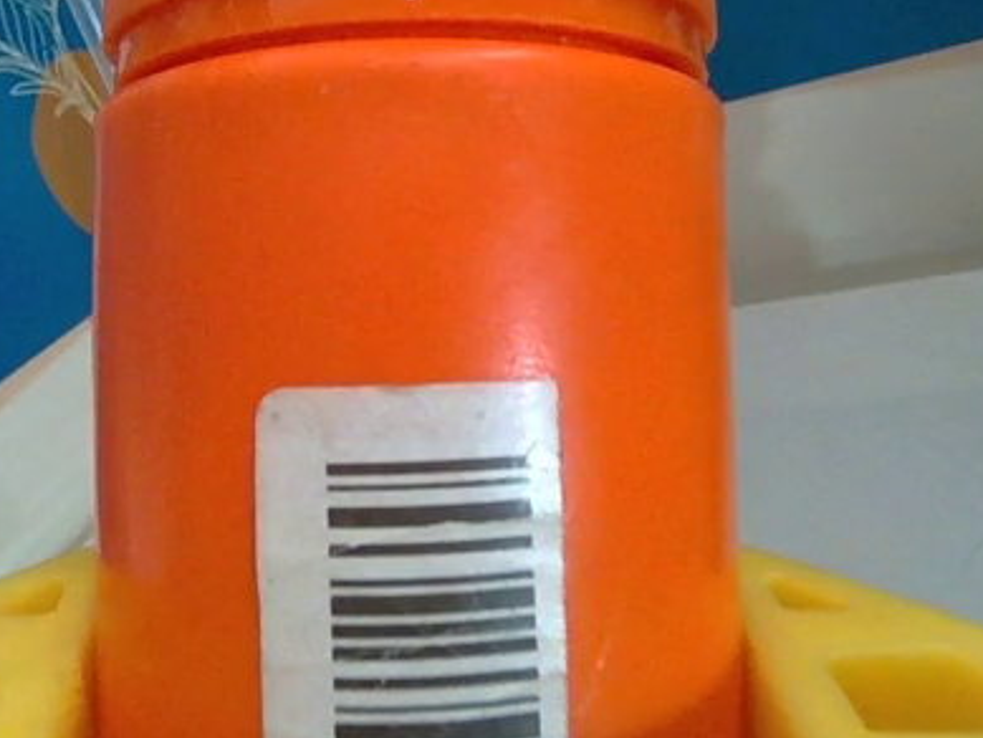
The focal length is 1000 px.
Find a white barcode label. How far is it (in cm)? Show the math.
Pixel: (413, 615)
Opposite edges: (262, 616), (565, 610)
Size in pixels = √((565 - 262)² + (616 - 610)²) = 303 px
True size ≈ 1.8 cm
Distance from the camera = focal length × true size / size in pixels = 1000 × 1.8 / 303 = 5.9 cm
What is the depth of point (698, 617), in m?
0.066
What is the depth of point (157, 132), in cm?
6.4
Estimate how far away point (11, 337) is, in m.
0.709
